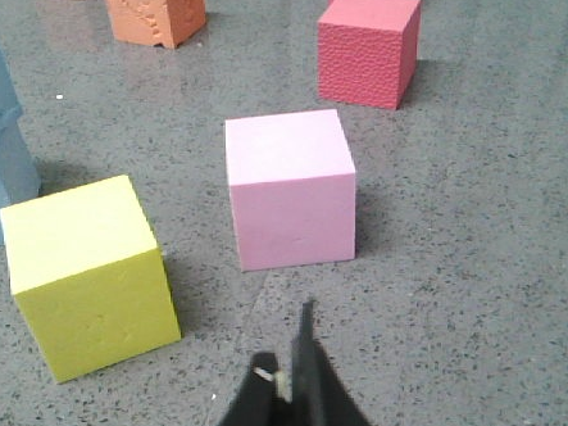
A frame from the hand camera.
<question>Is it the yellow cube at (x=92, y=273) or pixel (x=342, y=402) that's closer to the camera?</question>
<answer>Pixel (x=342, y=402).</answer>
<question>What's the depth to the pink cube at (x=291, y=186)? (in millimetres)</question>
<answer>306 mm.</answer>
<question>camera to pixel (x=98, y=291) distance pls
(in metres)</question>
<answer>0.269 m.</answer>
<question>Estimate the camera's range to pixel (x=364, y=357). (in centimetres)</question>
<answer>29.3 cm.</answer>
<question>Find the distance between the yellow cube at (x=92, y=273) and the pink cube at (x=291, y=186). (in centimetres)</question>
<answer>10.1 cm.</answer>
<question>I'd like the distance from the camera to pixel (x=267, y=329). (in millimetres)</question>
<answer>309 mm.</answer>
